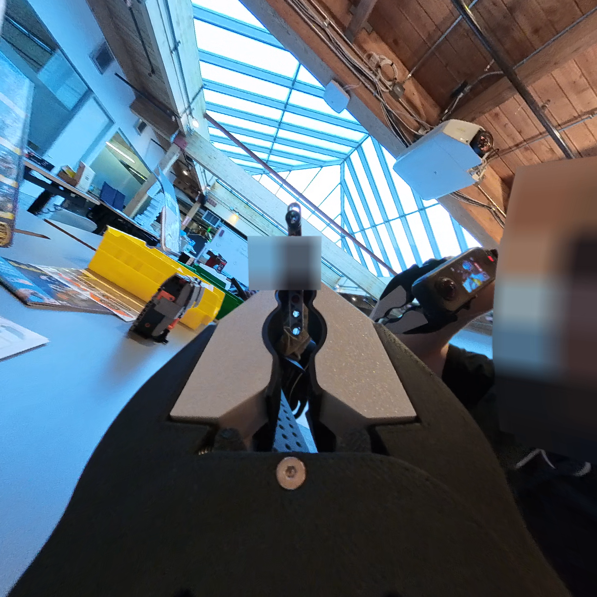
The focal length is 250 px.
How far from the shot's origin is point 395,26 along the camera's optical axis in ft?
7.169

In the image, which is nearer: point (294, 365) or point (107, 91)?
point (294, 365)

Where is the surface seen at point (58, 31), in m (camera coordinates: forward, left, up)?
(3.667, 3.512, 3.913)

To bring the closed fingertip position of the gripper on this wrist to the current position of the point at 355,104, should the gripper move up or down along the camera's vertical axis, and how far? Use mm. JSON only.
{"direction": "up", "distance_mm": 1854}

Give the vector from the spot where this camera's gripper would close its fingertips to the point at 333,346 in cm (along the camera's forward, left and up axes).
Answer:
(-6.8, -1.2, -3.1)

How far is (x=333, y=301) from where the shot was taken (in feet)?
0.355

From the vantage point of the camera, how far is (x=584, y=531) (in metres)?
0.241

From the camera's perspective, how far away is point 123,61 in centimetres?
475.2

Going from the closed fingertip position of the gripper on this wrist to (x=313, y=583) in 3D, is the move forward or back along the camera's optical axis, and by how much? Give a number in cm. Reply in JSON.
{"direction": "back", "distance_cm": 11.5}

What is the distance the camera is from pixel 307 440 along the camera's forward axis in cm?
43.1

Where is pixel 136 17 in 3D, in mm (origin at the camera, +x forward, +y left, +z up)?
(3630, 2345, 4067)

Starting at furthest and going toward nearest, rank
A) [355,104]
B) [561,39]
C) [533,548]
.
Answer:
[355,104] > [561,39] > [533,548]

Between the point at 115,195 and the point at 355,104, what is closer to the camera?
the point at 355,104

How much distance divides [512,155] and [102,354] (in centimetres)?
361.4

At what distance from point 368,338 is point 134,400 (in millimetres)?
74

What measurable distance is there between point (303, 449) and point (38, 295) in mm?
388

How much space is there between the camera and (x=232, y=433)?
0.198 feet

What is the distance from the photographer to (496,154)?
8.261ft

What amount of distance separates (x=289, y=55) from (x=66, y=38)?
341.2 cm

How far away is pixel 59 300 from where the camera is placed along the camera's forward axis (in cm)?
34.0

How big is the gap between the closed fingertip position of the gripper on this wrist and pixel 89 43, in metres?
6.753

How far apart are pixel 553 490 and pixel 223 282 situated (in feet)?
5.855

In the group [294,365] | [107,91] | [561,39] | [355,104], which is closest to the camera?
[294,365]

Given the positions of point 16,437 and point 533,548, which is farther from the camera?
point 16,437

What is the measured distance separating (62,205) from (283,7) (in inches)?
163.29

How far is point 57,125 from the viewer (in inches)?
178.06

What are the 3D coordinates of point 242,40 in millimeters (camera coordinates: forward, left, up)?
(4260, 955, 4381)
